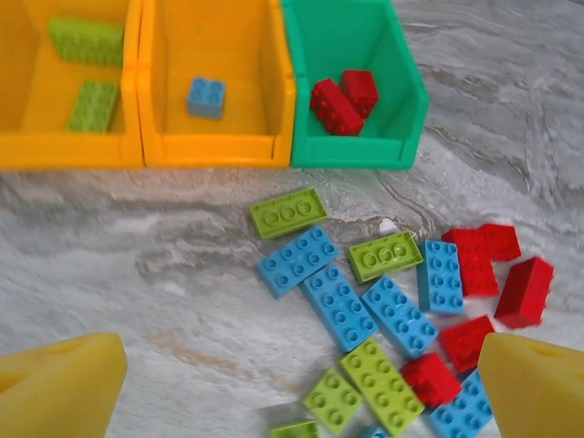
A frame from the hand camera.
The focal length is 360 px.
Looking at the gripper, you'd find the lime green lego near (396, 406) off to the right in this shot.
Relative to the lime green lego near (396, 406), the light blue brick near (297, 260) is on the left in the image.
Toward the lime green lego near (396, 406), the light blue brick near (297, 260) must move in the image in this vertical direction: down.
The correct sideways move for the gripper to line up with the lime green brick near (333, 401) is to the right.
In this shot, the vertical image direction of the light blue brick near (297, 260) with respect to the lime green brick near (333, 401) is up.
